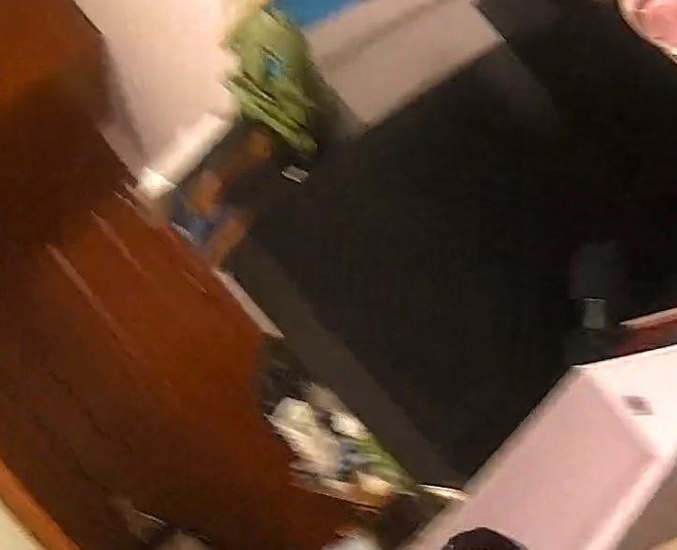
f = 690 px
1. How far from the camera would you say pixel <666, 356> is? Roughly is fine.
Its depth is about 46 centimeters.
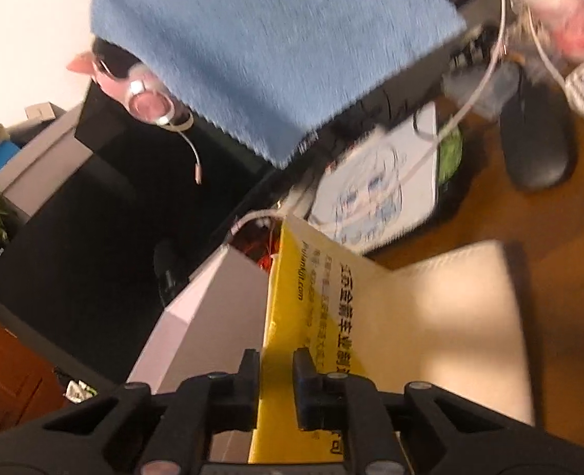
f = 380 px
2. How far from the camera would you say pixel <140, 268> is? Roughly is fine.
Its depth is about 65 centimeters.
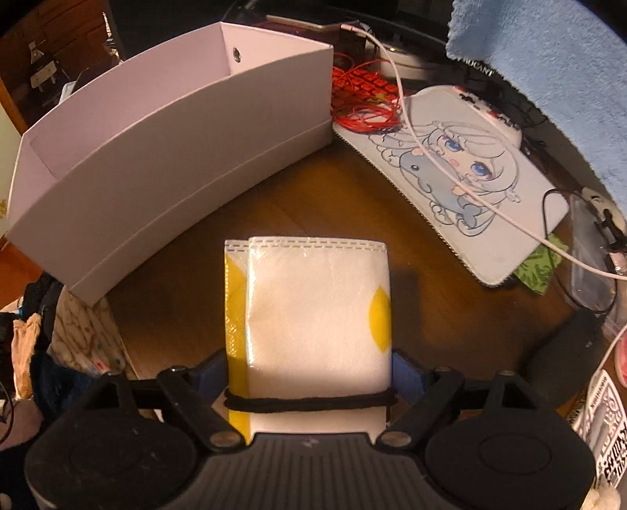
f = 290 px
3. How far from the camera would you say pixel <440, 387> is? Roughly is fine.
Its depth is about 8 centimeters.
